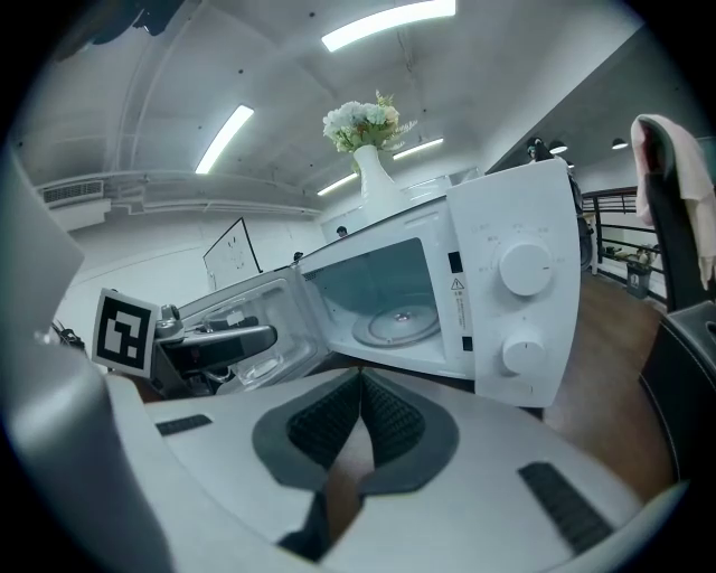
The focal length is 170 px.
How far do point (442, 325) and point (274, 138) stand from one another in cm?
423.9

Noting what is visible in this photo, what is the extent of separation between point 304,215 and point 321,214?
2.075 ft

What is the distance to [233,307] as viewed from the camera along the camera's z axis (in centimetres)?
27.5

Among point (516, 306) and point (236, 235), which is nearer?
point (516, 306)

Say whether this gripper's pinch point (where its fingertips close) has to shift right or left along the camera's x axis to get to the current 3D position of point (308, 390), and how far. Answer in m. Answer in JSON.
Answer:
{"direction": "left", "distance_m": 0.020}

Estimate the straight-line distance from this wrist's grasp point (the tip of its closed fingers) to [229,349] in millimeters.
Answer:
116

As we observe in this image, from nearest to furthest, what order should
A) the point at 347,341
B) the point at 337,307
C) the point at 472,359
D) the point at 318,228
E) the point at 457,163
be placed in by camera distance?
the point at 472,359
the point at 347,341
the point at 337,307
the point at 457,163
the point at 318,228

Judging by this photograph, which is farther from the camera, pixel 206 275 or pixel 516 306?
pixel 206 275

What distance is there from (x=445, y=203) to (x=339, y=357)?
389 millimetres

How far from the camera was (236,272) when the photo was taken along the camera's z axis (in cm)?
164.8

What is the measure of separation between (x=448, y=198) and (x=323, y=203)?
6028mm

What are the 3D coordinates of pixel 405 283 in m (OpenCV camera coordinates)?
(0.137, -0.005, 0.514)

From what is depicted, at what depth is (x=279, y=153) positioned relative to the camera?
10.051ft

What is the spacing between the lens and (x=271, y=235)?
12.938 ft

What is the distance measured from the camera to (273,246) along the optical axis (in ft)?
12.98

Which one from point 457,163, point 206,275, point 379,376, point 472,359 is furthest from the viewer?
point 457,163

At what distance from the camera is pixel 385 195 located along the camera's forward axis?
0.34 metres

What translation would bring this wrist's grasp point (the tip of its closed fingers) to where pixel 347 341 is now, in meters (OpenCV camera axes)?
(-0.025, 0.076, 0.266)

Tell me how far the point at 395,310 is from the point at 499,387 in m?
0.32

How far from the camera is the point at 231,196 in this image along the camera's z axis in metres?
2.73

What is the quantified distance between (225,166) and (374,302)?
4.37 m

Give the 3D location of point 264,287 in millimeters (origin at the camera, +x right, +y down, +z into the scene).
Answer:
(-196, 4, 315)

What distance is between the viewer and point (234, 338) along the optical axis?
13.2 cm

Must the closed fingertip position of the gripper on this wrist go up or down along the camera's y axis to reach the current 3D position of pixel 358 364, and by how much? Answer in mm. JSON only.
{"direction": "down", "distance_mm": 121}

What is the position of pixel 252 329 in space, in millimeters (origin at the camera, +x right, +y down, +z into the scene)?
(-107, 44, 146)

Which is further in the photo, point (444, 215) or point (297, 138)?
point (297, 138)

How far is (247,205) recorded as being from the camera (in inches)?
120.14
